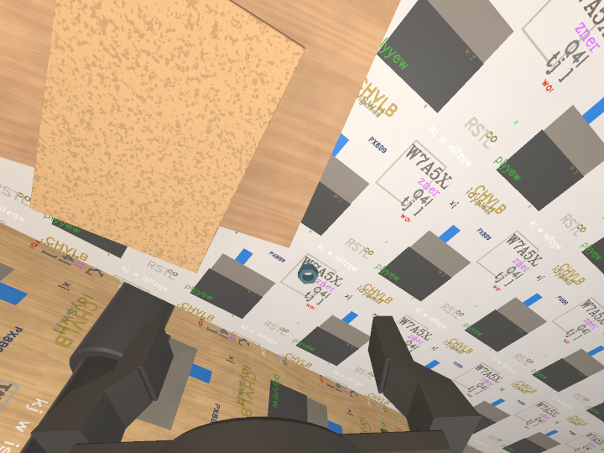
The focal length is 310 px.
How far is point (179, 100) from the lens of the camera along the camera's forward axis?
0.19 m

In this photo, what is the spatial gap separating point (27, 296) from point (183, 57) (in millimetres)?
614

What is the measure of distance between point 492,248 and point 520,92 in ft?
0.51

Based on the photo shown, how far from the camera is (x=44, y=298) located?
579 mm

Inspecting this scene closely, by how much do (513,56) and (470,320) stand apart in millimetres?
290

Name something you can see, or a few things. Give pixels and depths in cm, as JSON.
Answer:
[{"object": "box", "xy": [155, 117], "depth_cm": 19.7}, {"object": "nut", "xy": [308, 278], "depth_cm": 34.5}]

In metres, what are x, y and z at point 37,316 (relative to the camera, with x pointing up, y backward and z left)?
(-0.158, -0.550, 0.464)

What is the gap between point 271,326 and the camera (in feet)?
1.29

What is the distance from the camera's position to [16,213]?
0.31 metres

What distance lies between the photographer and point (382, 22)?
22.7 cm

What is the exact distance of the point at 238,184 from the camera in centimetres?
22.0

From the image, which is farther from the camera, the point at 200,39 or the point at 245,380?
the point at 245,380

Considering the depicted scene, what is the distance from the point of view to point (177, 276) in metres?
0.35

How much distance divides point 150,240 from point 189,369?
0.52 meters

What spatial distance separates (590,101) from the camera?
0.843 ft

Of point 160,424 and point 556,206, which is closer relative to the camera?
point 556,206

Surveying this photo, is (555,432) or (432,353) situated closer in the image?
(432,353)

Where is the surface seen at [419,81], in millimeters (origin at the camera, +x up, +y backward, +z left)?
(115, -248, -93)
